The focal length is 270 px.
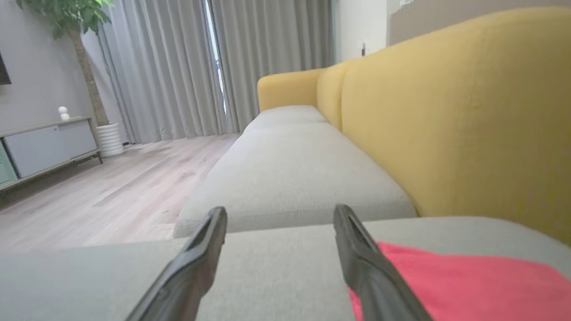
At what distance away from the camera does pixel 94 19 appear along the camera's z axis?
8.776 feet

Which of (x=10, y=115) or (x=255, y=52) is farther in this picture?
(x=255, y=52)

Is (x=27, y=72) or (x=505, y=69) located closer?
(x=505, y=69)

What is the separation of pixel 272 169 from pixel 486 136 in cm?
46.9

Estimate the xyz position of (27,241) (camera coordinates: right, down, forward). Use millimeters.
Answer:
(-1312, 401, 1219)

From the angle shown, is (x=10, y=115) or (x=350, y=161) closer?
(x=350, y=161)

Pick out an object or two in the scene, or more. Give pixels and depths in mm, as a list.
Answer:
- red cloth [479,301]: 204 mm

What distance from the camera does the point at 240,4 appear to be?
3311 millimetres

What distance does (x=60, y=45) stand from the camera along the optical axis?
279.4 centimetres

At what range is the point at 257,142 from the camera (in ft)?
3.65

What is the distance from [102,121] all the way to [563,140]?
3616 millimetres

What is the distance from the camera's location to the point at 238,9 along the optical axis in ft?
10.90

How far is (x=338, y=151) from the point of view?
88.9 centimetres

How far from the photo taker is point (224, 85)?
139.63 inches

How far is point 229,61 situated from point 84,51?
1.56m

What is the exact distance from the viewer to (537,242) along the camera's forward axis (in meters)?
0.35

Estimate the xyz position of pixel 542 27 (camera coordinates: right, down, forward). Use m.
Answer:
(0.418, -0.216, 0.448)

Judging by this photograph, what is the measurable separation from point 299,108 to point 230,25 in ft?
5.65
